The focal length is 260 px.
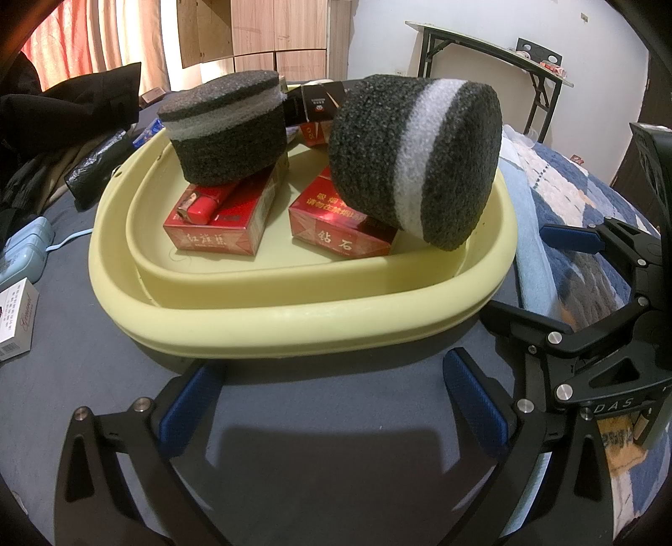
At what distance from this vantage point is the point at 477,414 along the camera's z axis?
0.07 meters

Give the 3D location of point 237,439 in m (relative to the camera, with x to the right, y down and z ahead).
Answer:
(-0.043, 0.077, 0.092)

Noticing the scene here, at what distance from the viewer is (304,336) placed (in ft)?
0.24

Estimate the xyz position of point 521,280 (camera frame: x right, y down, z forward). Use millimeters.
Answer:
(122, 5, 131)

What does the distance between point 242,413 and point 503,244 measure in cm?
14.1

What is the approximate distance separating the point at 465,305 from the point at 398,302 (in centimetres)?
2.6

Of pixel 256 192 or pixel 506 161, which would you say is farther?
pixel 506 161

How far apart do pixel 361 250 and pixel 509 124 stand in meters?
2.30

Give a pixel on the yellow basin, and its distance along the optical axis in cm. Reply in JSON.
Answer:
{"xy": [294, 319], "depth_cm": 7.3}

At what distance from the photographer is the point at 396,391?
10.8cm

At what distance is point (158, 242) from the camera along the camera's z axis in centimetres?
14.0

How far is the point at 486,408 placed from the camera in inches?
2.71

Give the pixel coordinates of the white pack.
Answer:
[15,319]

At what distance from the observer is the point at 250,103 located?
9.6cm

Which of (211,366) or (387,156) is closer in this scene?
(387,156)

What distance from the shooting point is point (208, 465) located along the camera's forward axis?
0.267ft

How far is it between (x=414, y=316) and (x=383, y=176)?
0.05 metres

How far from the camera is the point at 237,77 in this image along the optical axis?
0.336ft

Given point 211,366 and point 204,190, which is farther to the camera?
point 204,190
